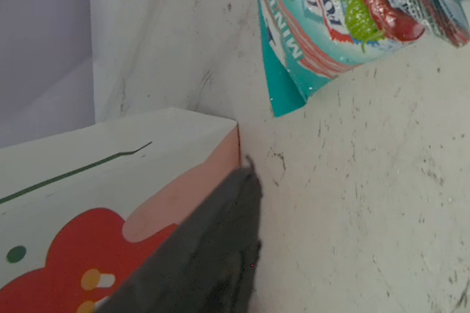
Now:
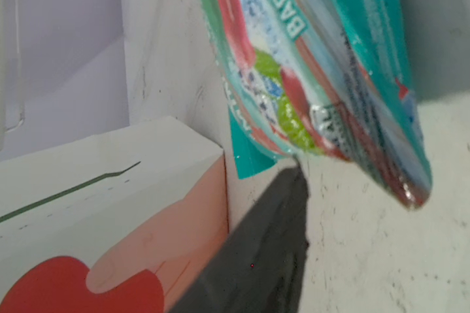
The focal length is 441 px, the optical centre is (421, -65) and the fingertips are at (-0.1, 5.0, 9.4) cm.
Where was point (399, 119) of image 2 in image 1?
out of view
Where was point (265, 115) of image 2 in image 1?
[331, 21]
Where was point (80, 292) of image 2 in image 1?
[118, 240]
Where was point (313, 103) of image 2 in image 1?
out of view
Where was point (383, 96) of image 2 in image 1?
out of view
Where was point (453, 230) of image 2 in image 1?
out of view
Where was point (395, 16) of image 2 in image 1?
out of view
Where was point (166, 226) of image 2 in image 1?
[189, 186]
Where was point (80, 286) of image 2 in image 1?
[118, 235]
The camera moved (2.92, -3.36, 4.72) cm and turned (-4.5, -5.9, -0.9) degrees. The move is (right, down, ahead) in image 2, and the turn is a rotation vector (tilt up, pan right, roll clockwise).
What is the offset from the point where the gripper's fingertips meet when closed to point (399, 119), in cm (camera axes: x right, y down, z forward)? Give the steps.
Same point in image 1: out of view, so can't triangulate
Estimated depth ≈ 9.9 cm
Right of the camera ≈ -0.5 cm
Down from the camera ≈ 3.9 cm
From the fingertips = (right, down, depth) − fingertips = (-0.5, 3.9, 9.9) − (-0.1, 5.0, 9.4) = (-0.4, -1.1, 0.5) cm
Between the fingers? maybe
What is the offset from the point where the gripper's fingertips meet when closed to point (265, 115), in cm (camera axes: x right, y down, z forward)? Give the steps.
Same point in image 1: (331, 21)
Lens distortion: small
With the camera's turn undone = (331, 21) rotated by (4.5, 5.9, 0.9) degrees = (377, -17)
Parallax in y = -17 − 115 = -132 px
Pixels from centre = -17 − (-65) = 48 px
Depth = (focal length × move down − pixels from centre × move ahead) ÷ parallax = (441 × (-3.36) − 48 × 4.72) ÷ (-132) = (-1481.76 − 226.56) ÷ (-132) = -1708.32 ÷ (-132) = 12.9 cm
Right of the camera ≈ -4.6 cm
Down from the camera ≈ 5.0 cm
From the fingertips = (right, down, depth) − fingertips = (-4.6, 5.0, 12.9) − (-0.1, 5.0, 9.4) = (-4.5, 0.0, 3.5) cm
Between the fingers? no
